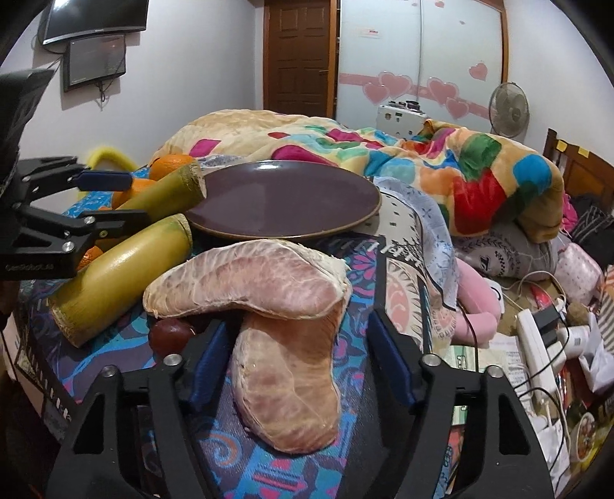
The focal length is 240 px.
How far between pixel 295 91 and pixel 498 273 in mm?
2667

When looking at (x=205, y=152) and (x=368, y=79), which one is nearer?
(x=205, y=152)

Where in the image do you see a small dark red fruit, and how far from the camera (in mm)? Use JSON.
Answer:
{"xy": [169, 336], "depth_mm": 94}

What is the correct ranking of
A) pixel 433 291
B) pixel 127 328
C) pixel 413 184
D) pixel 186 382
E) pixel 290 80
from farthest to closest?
pixel 290 80 > pixel 413 184 > pixel 433 291 > pixel 127 328 > pixel 186 382

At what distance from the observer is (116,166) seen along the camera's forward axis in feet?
3.316

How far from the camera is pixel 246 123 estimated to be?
0.733 metres

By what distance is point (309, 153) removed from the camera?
0.449 m

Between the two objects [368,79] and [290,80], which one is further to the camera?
[290,80]

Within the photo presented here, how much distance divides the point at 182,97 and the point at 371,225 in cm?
190.0

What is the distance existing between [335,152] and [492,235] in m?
0.424

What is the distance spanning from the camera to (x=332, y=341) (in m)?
0.103

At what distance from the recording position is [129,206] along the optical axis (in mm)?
137

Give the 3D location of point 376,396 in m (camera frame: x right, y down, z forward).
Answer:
(0.034, 0.063, 0.088)

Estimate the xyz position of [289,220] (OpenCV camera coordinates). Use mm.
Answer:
(-8, -28, 194)

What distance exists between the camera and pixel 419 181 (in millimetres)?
442

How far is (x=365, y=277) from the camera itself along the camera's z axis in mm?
148

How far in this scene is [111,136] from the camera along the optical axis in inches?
36.10

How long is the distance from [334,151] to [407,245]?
43.9 cm
